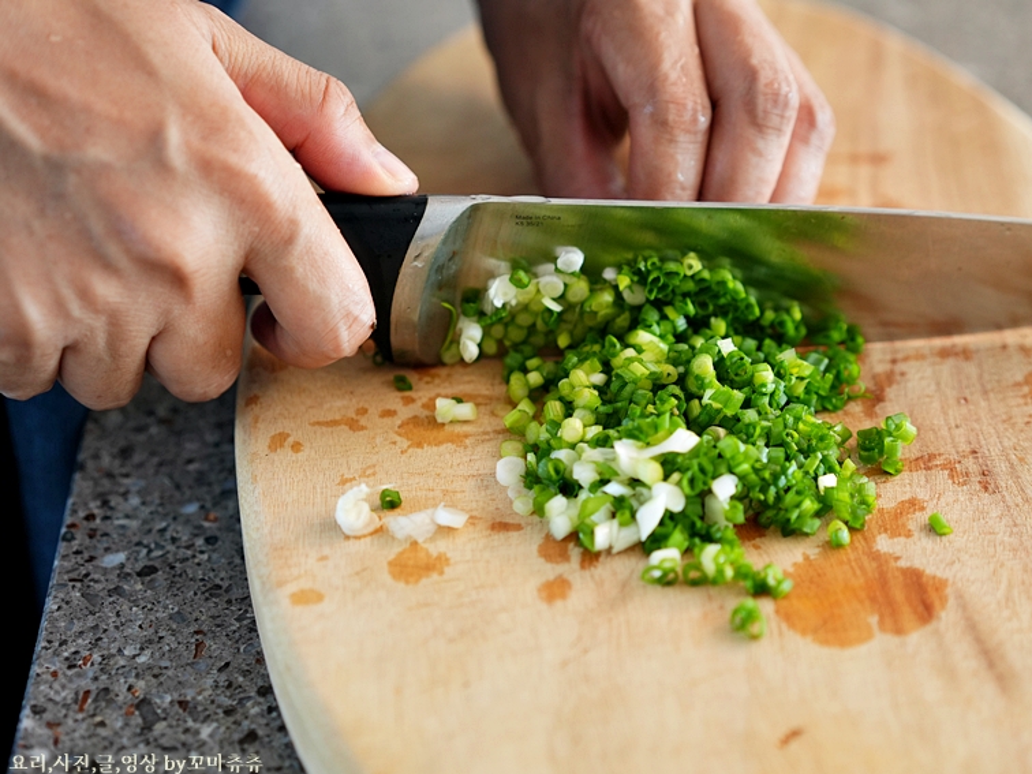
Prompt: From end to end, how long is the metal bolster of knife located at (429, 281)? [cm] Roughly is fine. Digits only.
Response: 5

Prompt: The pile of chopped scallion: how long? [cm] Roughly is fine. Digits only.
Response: 12

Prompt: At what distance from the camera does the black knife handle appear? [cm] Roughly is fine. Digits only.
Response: 37

